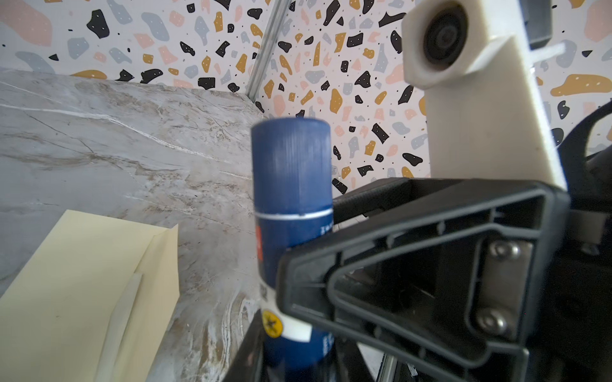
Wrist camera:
distant one of the spot at (549, 52), the spot at (170, 59): The spot at (170, 59)
range to the spot at (472, 269): 2.8 inches
distance from camera to the spot at (90, 245): 9.7 inches
the spot at (513, 96) camera distance: 3.1 inches
